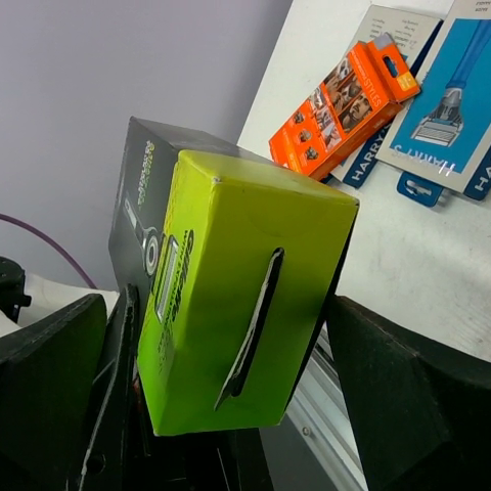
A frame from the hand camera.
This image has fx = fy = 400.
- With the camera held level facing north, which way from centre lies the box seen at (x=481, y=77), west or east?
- east
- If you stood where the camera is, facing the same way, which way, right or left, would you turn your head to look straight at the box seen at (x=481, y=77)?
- right
